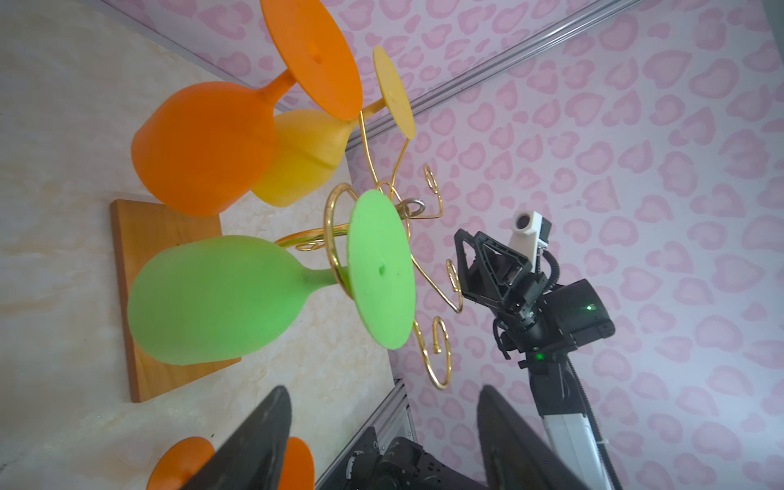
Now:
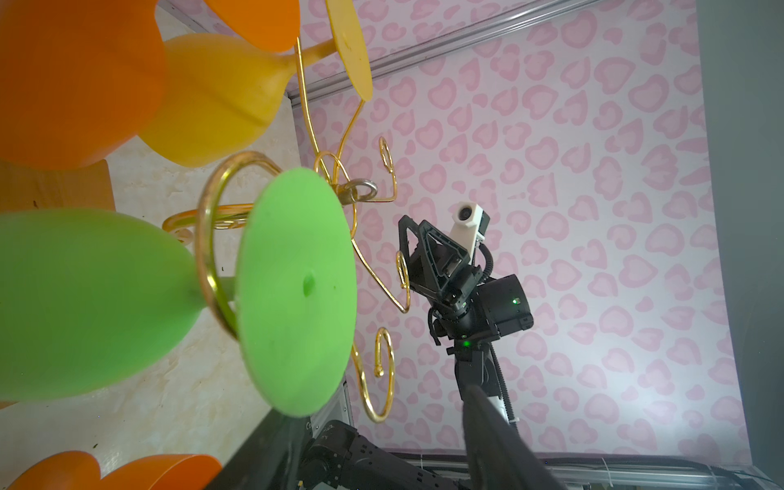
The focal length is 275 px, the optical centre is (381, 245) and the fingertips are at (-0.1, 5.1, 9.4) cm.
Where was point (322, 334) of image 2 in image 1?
[392, 303]
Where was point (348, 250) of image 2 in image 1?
[406, 249]
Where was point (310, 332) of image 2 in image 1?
[384, 299]
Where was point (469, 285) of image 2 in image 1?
[533, 293]
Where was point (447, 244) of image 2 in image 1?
[505, 253]
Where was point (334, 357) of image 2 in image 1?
[400, 320]
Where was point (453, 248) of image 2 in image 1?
[512, 256]
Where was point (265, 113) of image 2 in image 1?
[334, 160]
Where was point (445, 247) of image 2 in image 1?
[504, 256]
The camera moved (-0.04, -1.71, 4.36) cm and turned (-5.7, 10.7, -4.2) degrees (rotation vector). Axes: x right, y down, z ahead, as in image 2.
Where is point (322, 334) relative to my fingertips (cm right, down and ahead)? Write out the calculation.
Same point in image 1: (392, 303)
Lens distortion: small
Without the rotation = (392, 303) rotated by (5.7, -10.7, 4.2) degrees = (337, 274)
Parallax in y = 274 − 334 = -60 px
Pixels from centre = 274 − 245 = 29 px
Depth = (focal length × move down − pixels from centre × move ahead) / parallax = (275 × (-1.71) − 29 × 4.36) / (-60) = (-470.25 − 126.44) / (-60) = -596.69 / (-60) = 9.9 cm
Right of the camera ≈ -2.1 cm
Down from the camera ≈ 3.0 cm
Offset = (right, down, depth) − fingertips = (-2.1, 3.0, 9.9) − (-0.1, 5.1, 9.4) = (-2.0, -2.1, 0.5) cm
Would closing now pinch that exact spot? maybe
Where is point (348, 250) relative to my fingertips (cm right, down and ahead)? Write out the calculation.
Same point in image 1: (406, 249)
Lens distortion: small
Without the rotation = (406, 249) rotated by (5.7, -10.7, 4.2) degrees = (355, 221)
Parallax in y = 221 − 250 = -29 px
Pixels from centre = 221 − 245 = -24 px
Depth = (focal length × move down − pixels from centre × move ahead) / parallax = (275 × (-1.71) − (-24) × 4.36) / (-29) = (-470.25 − (-104.64)) / (-29) = -365.61 / (-29) = 12.6 cm
Right of the camera = (x − centre x) × depth / focal length = (348 − 381) × 12.6 / 275 = -1.5 cm
Down from the camera = (y − centre y) × depth / focal length = (250 − 245) × 12.6 / 275 = 0.2 cm
Offset = (right, down, depth) − fingertips = (-1.5, 0.2, 12.6) − (-0.1, 5.1, 9.4) = (-1.4, -4.9, 3.2) cm
Would closing now pinch that exact spot? no
